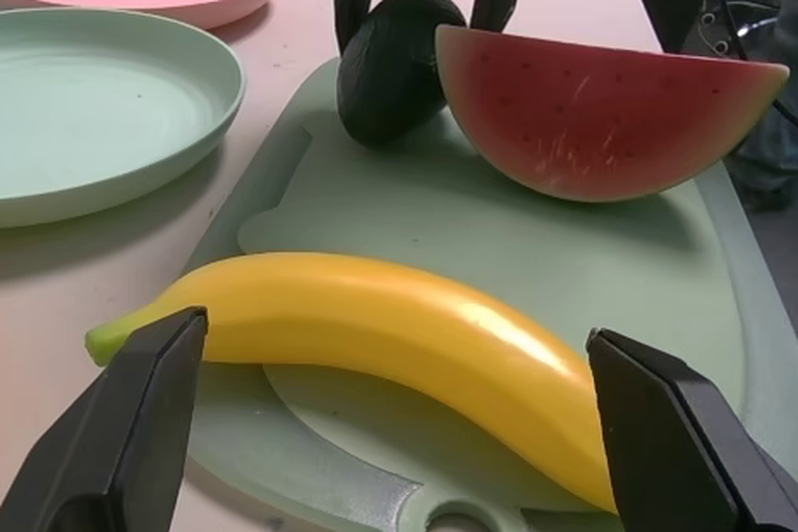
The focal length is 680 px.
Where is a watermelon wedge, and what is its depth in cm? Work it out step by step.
Position in the image: (579, 122)
Edge pixels: (450, 105), (740, 140)
Span in pixels = √((740 - 450)² + (140 - 105)²) = 292 px
True span ≈ 11.3 cm
Depth = focal length × true span / span in pixels = 680 × 11.3 / 292 = 26.3 cm
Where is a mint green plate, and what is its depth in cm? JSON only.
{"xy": [26, 115], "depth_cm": 32.0}
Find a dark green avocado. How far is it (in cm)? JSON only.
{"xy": [388, 84], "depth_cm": 29.9}
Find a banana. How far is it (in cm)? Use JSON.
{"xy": [404, 325], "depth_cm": 18.1}
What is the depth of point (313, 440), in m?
0.186
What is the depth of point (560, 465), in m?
0.167
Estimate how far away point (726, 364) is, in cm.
21.5
